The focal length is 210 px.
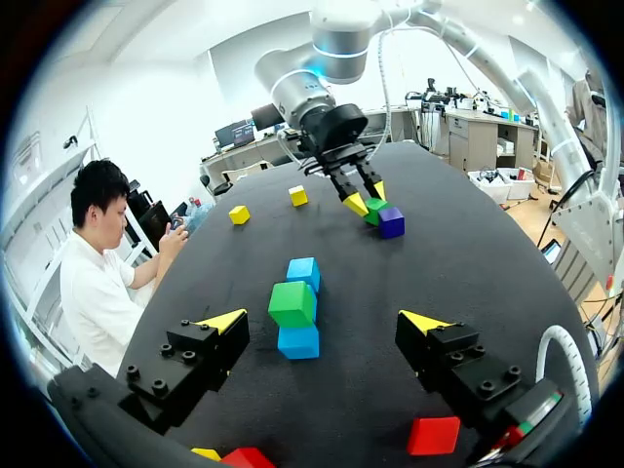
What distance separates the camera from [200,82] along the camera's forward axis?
207.4cm

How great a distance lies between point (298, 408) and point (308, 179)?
0.509 m

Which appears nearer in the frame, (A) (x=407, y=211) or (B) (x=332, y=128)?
(B) (x=332, y=128)

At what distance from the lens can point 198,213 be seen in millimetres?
1742

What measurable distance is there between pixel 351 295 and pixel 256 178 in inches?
23.63

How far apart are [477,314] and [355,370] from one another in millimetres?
135

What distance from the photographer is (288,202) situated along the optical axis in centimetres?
45.6

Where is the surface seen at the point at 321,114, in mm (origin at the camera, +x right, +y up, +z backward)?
(-1, 191, -275)

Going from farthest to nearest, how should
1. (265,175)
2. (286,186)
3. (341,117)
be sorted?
(265,175), (286,186), (341,117)

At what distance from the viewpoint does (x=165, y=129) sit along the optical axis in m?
1.665

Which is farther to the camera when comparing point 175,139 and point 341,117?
point 175,139

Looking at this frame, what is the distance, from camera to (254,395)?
0.485ft

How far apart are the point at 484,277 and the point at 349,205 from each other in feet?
0.697

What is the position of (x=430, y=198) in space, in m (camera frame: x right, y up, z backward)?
(0.199, 0.074, -0.334)

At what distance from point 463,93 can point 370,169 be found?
221.9 cm

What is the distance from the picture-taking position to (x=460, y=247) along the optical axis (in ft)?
0.754

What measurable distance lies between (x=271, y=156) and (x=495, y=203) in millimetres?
2960

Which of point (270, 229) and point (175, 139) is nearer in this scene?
point (270, 229)

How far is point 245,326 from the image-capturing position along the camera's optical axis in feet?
0.337

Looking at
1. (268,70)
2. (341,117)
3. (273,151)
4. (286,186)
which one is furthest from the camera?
(273,151)

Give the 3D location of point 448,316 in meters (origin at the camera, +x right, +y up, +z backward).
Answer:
(0.127, -0.078, -0.167)

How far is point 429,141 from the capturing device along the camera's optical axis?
2.121m

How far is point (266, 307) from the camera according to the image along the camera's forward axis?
0.236 meters
